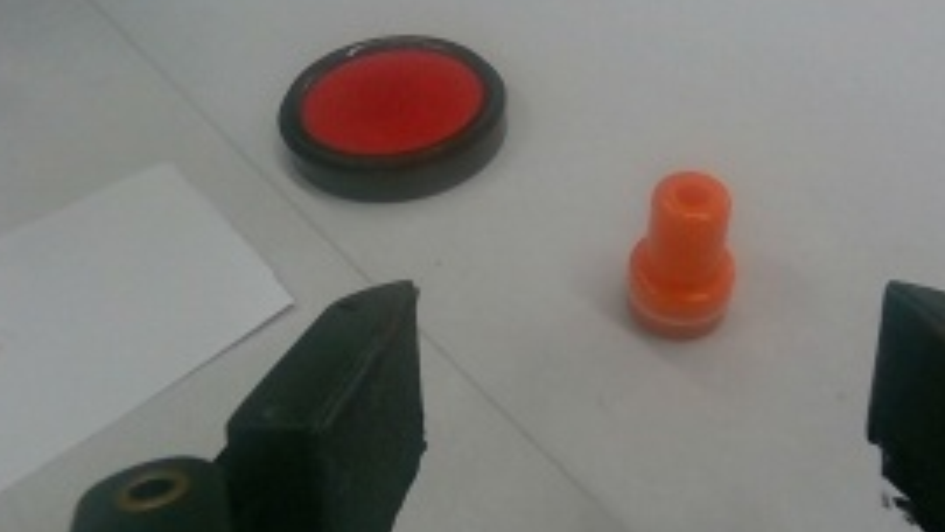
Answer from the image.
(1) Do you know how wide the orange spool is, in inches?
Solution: I'd put it at 0.9 in.
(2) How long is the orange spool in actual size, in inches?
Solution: It's 1.6 in long.
